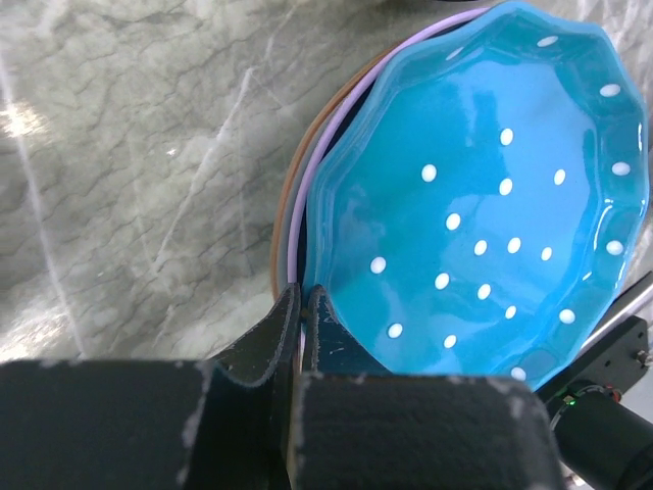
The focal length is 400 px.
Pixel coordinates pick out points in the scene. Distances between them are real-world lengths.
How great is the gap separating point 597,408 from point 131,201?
1.105ft

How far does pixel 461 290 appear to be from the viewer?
204 millimetres

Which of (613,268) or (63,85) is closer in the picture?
(63,85)

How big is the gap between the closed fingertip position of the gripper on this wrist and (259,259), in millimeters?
46

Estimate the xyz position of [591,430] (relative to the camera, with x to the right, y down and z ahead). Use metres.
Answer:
(0.190, 0.131, 0.282)

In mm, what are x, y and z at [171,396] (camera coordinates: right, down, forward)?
(-13, 12, 33)

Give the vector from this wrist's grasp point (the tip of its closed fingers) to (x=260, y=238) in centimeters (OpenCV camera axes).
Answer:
(-2.4, -2.2, 3.5)

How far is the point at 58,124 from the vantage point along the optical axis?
14.1cm

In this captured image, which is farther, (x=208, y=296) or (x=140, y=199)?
(x=208, y=296)

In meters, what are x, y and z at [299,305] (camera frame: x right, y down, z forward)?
(-0.008, 0.018, 0.122)

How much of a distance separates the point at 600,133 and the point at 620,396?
0.853 feet

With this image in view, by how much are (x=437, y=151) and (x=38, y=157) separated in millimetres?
155

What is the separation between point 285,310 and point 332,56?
11.8 centimetres

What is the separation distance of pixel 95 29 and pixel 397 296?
159 millimetres

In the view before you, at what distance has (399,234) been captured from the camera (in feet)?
0.58

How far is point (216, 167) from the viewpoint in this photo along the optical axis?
0.548 ft

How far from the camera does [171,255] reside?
0.17m

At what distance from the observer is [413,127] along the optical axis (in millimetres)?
164

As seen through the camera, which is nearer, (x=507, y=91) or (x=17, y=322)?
(x=17, y=322)

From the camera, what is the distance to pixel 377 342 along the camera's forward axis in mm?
191

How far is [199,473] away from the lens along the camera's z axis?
3.7 cm

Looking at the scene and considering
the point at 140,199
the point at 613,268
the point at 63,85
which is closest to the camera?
the point at 63,85

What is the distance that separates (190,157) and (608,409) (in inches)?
12.96

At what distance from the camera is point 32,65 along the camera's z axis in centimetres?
13.3

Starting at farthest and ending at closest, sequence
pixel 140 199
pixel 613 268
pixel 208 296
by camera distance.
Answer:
pixel 613 268, pixel 208 296, pixel 140 199

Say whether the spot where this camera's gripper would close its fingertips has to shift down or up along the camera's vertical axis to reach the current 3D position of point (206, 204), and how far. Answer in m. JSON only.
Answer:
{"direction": "up", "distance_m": 0.036}

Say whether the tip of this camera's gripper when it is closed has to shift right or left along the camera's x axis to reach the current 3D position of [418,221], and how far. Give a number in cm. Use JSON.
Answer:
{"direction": "right", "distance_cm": 4.8}
